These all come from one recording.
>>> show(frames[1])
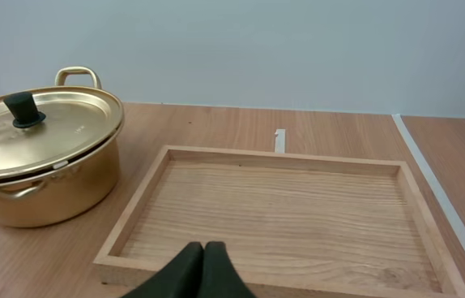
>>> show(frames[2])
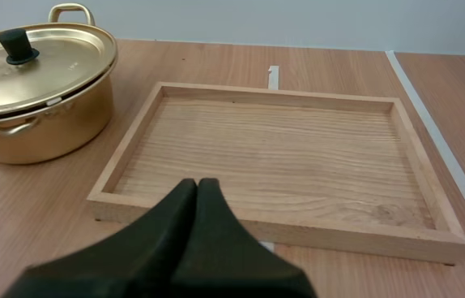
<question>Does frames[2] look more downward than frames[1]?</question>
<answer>Yes</answer>
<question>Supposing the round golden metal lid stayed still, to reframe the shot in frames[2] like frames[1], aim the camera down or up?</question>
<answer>Up</answer>
